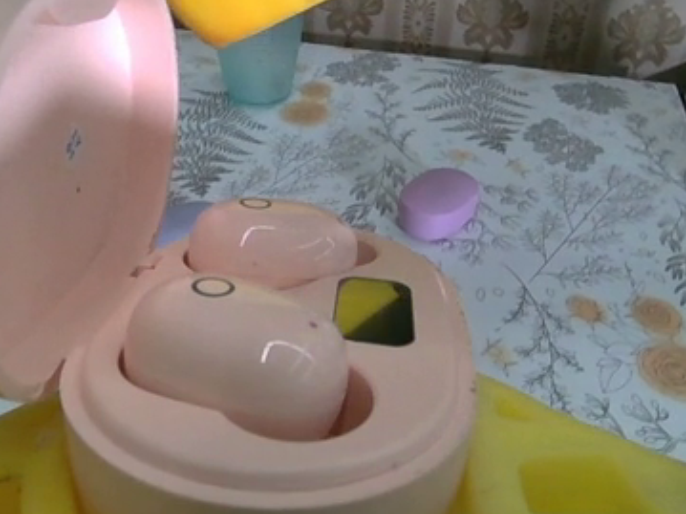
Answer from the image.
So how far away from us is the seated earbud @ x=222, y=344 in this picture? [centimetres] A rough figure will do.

It's 6 cm away.

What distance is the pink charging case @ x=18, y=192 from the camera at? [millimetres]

74 mm from the camera.

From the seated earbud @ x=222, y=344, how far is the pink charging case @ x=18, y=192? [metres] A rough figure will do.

Somewhere around 0.03 m.

